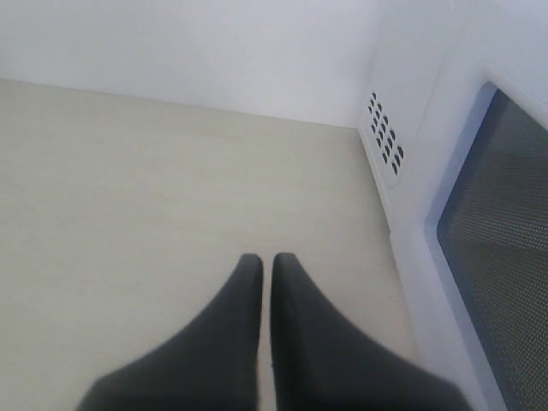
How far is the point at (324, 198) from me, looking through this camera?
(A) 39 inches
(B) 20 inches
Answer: (B) 20 inches
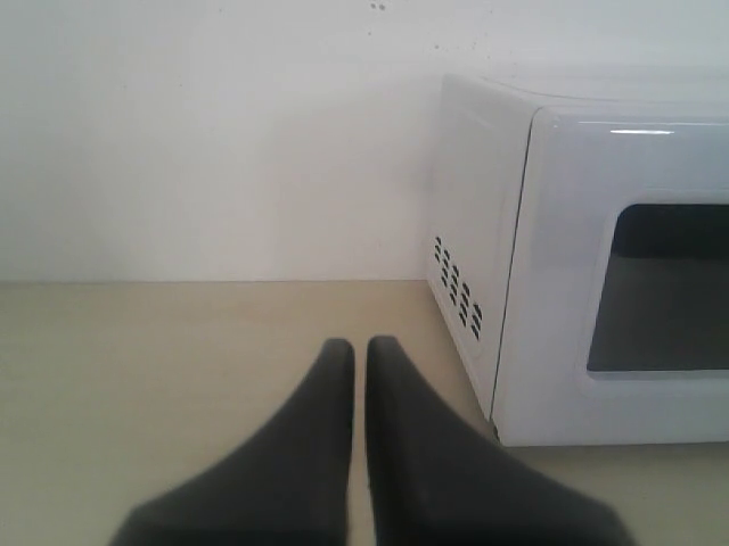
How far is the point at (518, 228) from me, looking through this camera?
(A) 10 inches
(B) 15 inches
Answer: (B) 15 inches
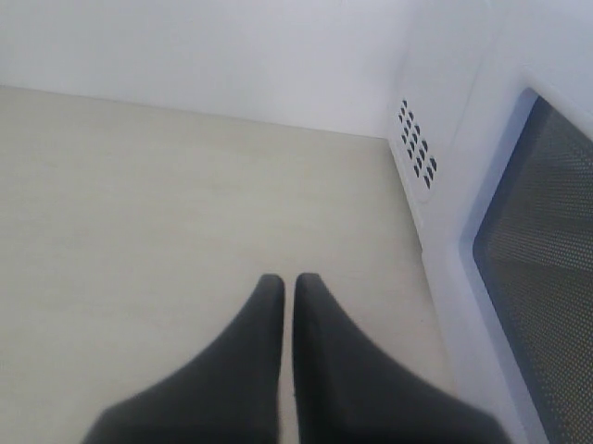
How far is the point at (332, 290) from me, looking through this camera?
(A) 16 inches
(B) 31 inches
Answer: (A) 16 inches
